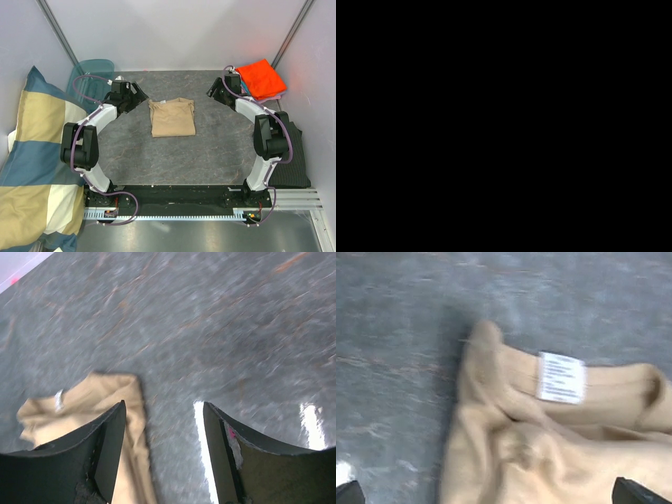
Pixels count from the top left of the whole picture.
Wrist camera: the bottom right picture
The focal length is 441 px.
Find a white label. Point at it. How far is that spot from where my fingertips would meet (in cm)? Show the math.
Where the fingertips would meet: at (486, 492), depth ≈ 14.9 cm
White label: at (562, 375), depth ≈ 29.0 cm
Ahead = object depth - fingertip depth = 29.0 - 14.9 = 14.1 cm
Right of the fingertips ≈ 4.9 cm
Down from the fingertips ≈ -5.9 cm
Straight-line distance = √(ahead² + right² + down²) = √(14.1² + 4.9² + (-5.9)²) = 16.1 cm
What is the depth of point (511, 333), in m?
0.267
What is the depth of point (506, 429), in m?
0.236
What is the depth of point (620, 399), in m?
0.328
